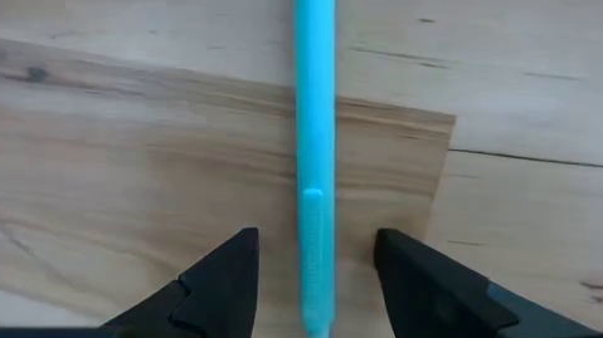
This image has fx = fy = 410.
Range to the surface at (550, 201)?
(A) 9.9cm
(B) 4.7cm
(A)
Can you measure the surface at (45, 254) to the surface at (594, 82)?
(A) 10.2cm
(B) 14.7cm
(B)
From where this photo was taken, how far away is the surface at (530, 160)?
(A) 5.8cm
(B) 3.5cm
(C) 9.6cm
(D) 16.1cm
(C)
How far is the surface at (405, 314) from where the picture was taken?
(A) 4.3cm
(B) 8.9cm
(B)
